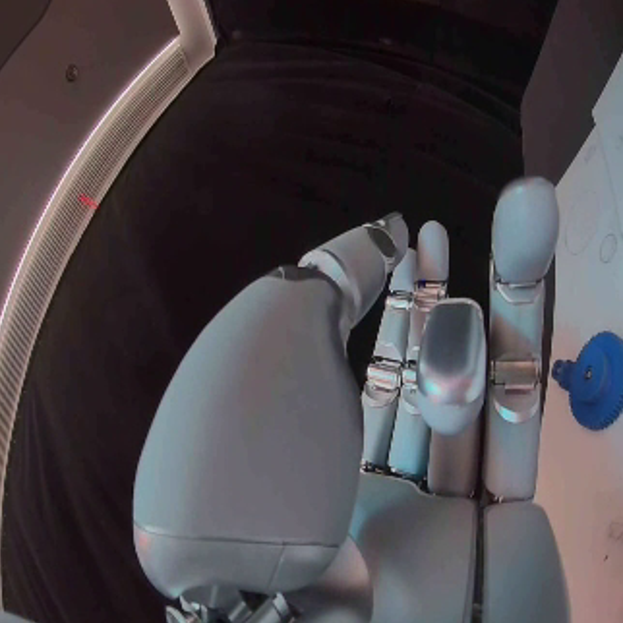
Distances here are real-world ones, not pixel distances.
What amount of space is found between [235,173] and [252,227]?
0.203 metres

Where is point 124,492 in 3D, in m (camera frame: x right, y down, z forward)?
(-0.524, 0.392, 0.558)

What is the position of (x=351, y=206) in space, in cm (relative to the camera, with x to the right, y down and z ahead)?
(10.3, -22.5, 66.8)

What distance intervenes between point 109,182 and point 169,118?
1.177 feet

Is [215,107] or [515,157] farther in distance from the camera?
[215,107]

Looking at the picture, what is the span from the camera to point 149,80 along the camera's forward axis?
0.920 meters

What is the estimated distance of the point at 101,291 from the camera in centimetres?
78.4

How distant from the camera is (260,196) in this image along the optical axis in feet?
2.417

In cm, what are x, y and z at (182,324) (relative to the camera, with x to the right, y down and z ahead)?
(-35.4, 2.7, 67.5)

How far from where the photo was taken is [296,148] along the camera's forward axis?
767mm

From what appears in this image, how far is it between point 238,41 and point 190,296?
118.1cm

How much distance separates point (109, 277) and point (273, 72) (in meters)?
0.910

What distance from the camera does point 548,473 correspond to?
16.0cm

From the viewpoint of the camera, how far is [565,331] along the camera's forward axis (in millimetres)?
191

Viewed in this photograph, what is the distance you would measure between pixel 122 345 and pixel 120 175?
2.259 feet

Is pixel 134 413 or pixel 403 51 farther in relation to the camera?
pixel 403 51

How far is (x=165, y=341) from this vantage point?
67.2 cm

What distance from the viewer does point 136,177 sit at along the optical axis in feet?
3.018

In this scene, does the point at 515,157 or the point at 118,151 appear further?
the point at 118,151

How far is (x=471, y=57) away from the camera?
29.62 inches

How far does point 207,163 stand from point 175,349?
522 mm
